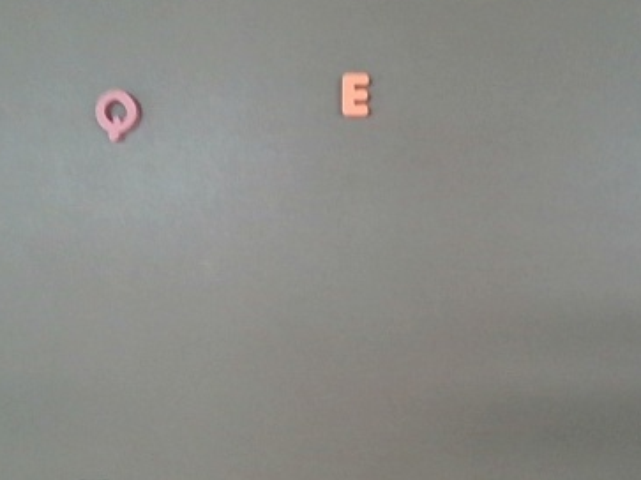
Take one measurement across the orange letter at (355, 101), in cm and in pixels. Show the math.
Physical size ≈ 3.4 cm
Edge pixels: (355, 73), (355, 117)
Size in the image = 117 - 73 = 44 px
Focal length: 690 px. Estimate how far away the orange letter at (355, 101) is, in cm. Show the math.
Depth = focal length · physical size / size in the image = 690 · 3.4 / 44 = 53.3 cm
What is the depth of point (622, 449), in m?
0.542
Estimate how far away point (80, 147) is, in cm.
55.1
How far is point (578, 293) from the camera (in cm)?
53.8
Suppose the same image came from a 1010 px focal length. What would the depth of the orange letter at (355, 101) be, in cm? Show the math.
Depth = focal length · physical size / size in the image = 1010 · 3.4 / 44 = 78.0 cm
